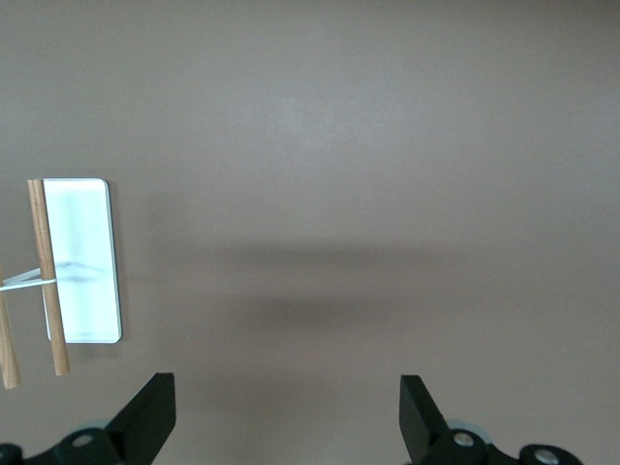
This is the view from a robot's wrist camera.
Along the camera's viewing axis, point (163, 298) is 55 centimeters out.
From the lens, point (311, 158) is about 51 centimeters away.
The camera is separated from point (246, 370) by 56 centimeters.
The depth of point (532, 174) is 50 centimeters.
